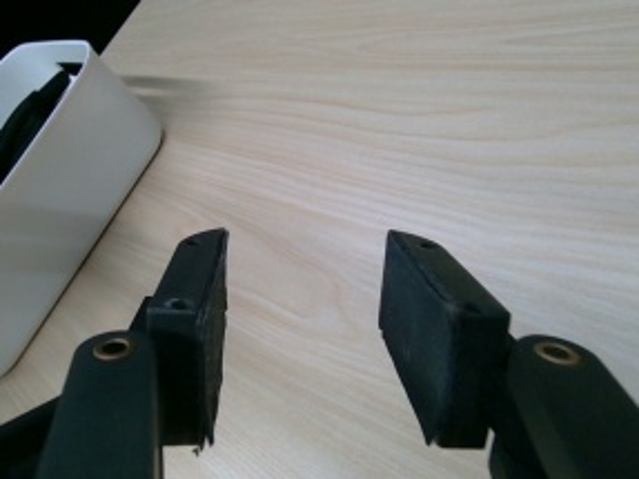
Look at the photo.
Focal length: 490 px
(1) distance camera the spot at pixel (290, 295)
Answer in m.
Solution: 0.272 m
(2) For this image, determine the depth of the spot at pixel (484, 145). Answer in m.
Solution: 0.263 m
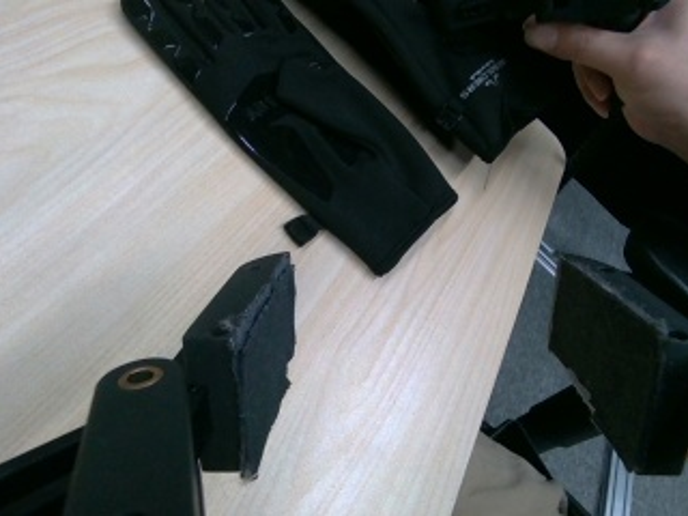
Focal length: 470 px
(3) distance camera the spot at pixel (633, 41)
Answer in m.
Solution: 0.249 m
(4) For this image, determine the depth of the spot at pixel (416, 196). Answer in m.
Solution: 0.261 m
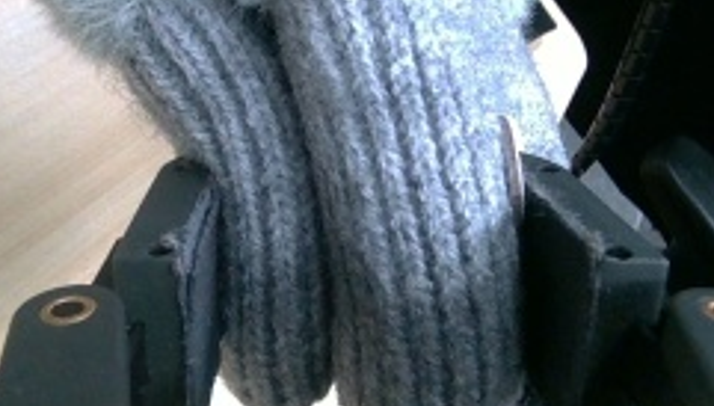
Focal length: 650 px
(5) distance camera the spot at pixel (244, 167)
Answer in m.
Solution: 0.086 m
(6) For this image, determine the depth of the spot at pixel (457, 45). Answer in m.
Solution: 0.085 m
